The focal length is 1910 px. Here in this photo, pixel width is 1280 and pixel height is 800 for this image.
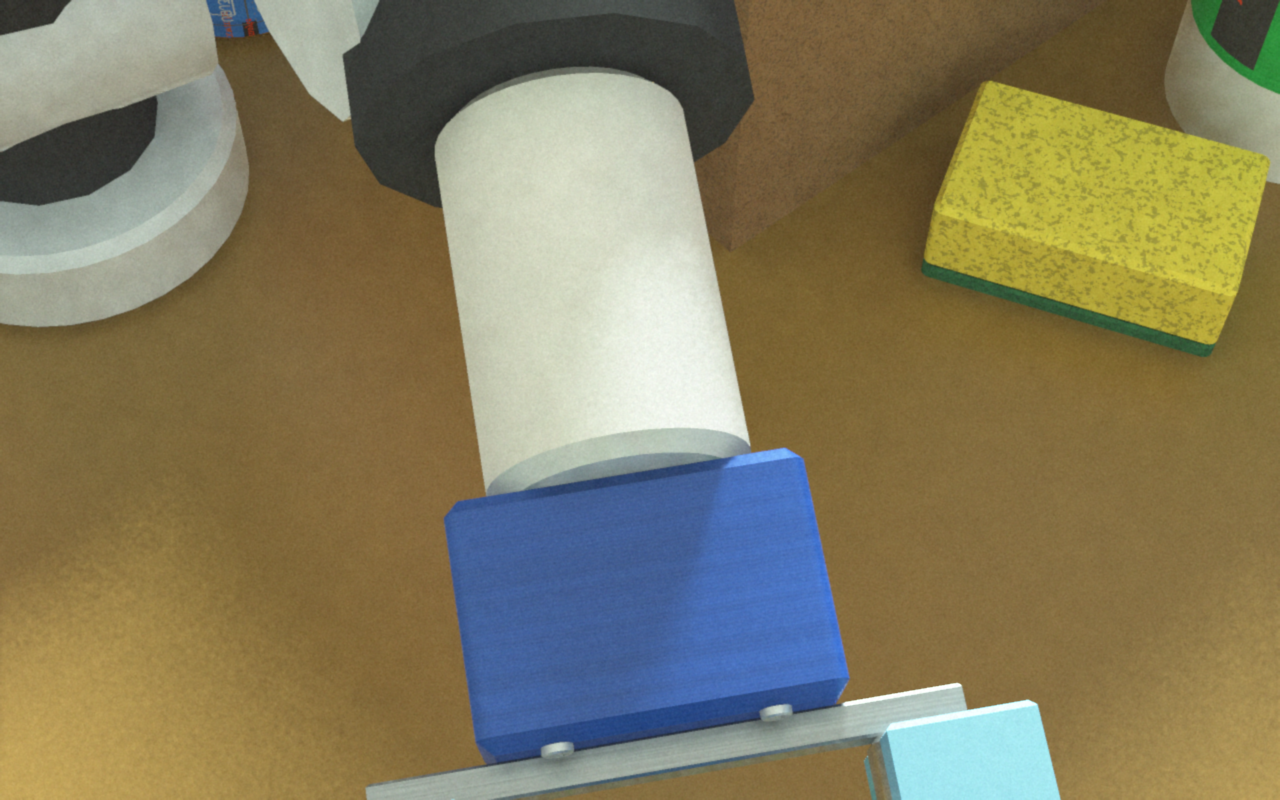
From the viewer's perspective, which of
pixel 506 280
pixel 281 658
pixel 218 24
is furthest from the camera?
pixel 218 24

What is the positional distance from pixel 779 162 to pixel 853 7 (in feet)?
0.194

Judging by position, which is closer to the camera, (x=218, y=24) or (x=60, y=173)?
(x=60, y=173)

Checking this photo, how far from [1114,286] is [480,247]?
1.151 ft

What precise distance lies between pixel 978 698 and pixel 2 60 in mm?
337

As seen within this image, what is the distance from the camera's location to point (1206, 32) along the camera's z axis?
0.654 meters

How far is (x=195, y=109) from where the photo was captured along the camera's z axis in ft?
2.097

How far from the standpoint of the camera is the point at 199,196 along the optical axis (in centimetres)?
62.1

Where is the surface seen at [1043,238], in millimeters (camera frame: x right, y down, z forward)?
(129, -52, 611)

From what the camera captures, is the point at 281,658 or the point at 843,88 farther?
the point at 843,88

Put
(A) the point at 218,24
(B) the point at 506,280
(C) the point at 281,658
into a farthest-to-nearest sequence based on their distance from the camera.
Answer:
(A) the point at 218,24 → (C) the point at 281,658 → (B) the point at 506,280

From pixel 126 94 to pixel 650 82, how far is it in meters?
0.309

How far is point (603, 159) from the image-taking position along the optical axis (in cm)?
31.1

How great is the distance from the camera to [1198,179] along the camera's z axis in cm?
62.5

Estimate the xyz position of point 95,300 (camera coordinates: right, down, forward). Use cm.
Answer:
(-17.6, -3.2, 61.8)

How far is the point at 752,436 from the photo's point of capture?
607mm

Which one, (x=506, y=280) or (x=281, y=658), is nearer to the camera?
(x=506, y=280)

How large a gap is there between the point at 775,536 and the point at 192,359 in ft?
1.198

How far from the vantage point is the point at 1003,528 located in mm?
588

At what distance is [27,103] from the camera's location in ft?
1.852

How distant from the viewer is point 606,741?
295 millimetres

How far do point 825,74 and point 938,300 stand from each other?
3.37 inches

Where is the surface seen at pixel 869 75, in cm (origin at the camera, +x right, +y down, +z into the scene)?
(7.6, -10.8, 63.6)
